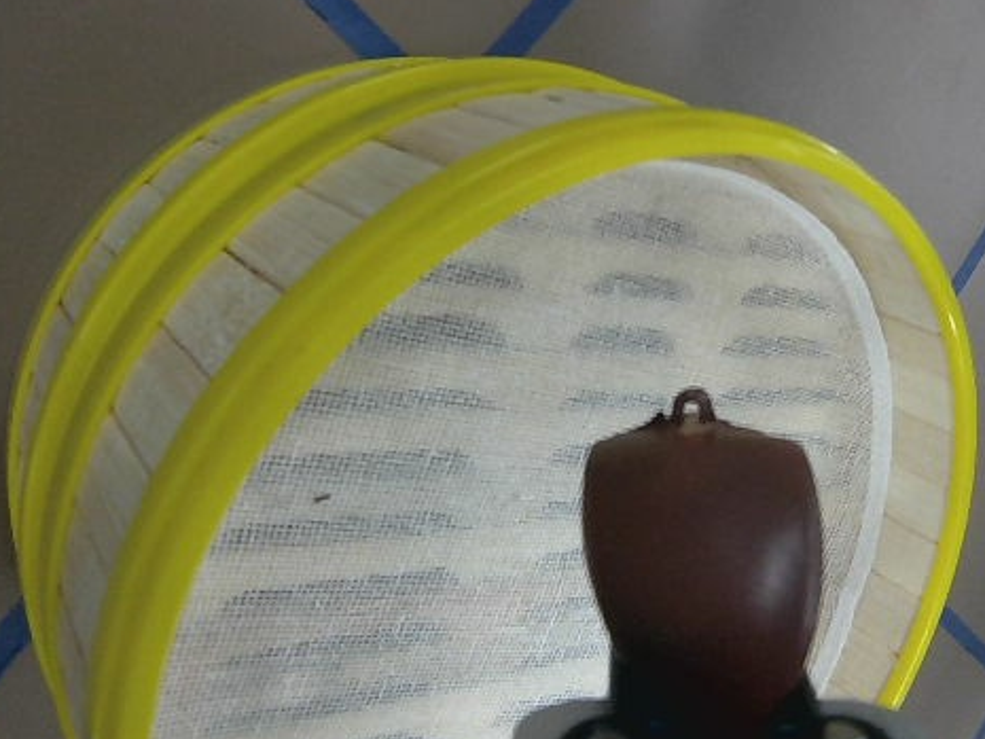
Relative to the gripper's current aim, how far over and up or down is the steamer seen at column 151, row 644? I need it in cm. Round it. left: 9 cm and up: 0 cm
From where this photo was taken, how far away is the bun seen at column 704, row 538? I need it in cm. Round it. roughly 14 cm
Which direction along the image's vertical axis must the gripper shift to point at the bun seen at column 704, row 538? up
